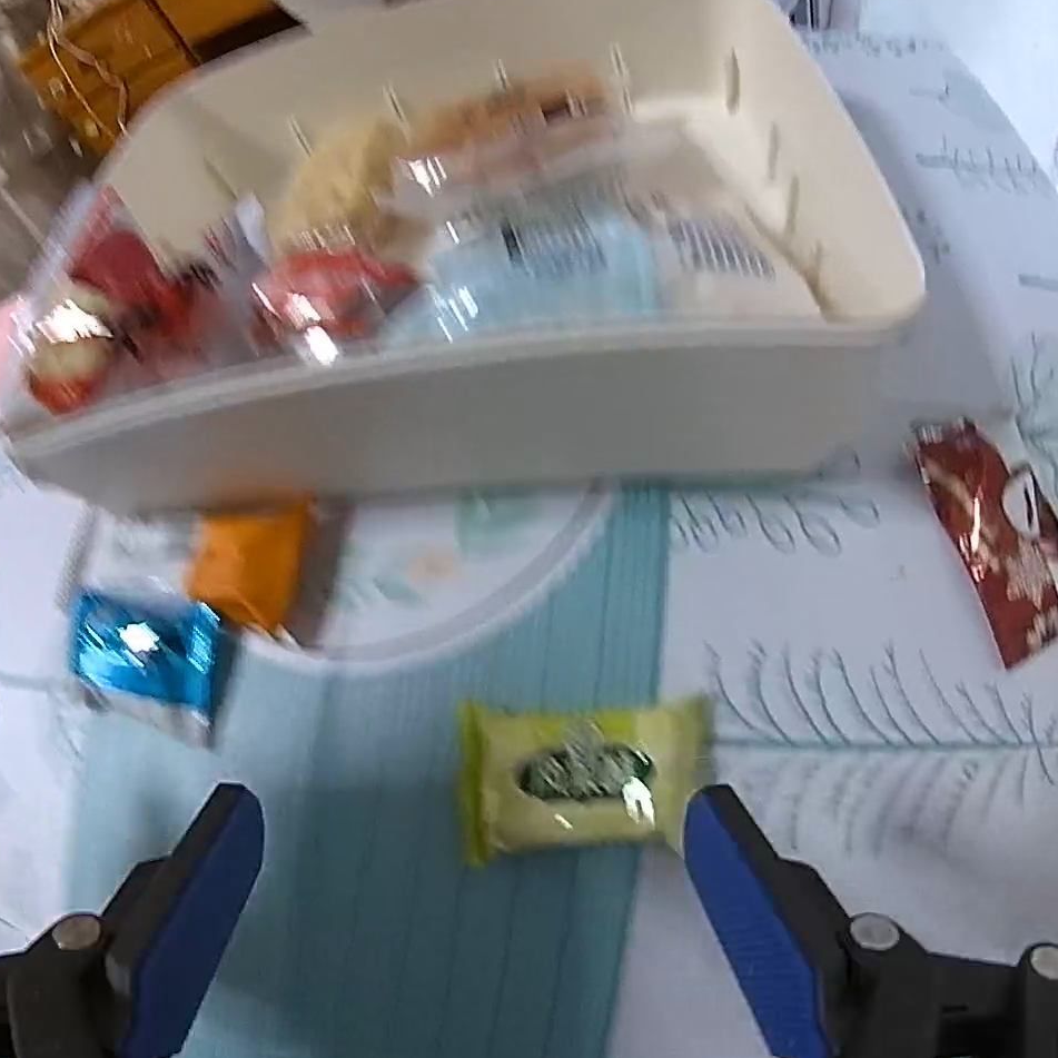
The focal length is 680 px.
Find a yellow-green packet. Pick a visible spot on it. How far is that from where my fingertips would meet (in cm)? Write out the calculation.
Where the fingertips would meet: at (478, 795), depth ≈ 12.9 cm
Yellow-green packet: at (541, 781), depth ≈ 18.1 cm
Forward = object depth − fingertip depth = 18.1 − 12.9 = 5.2 cm
Right of the fingertips ≈ 1.7 cm
Down from the fingertips ≈ 1.1 cm
Straight-line distance = √(forward² + right² + down²) = √(5.2² + 1.7² + 1.1²) = 5.6 cm
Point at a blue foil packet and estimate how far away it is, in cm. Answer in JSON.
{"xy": [146, 655], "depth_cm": 23.7}
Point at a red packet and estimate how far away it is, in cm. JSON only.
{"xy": [1036, 591], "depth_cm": 15.9}
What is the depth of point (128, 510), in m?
0.26
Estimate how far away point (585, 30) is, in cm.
24.1
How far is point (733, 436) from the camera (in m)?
0.18
